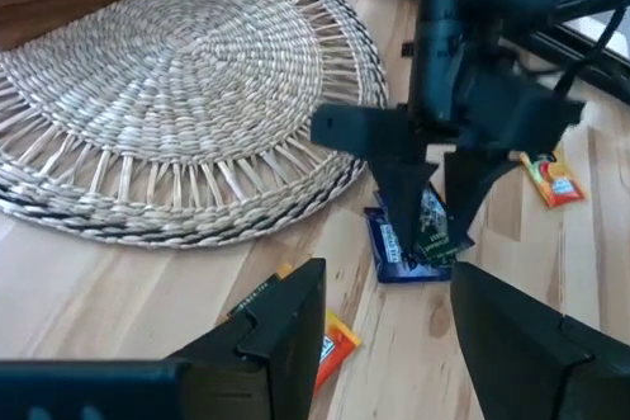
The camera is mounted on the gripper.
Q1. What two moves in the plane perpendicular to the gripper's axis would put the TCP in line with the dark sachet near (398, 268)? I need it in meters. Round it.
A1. right: 0.02m and down: 0.10m

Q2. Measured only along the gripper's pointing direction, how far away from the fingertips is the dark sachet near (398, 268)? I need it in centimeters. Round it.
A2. 19cm

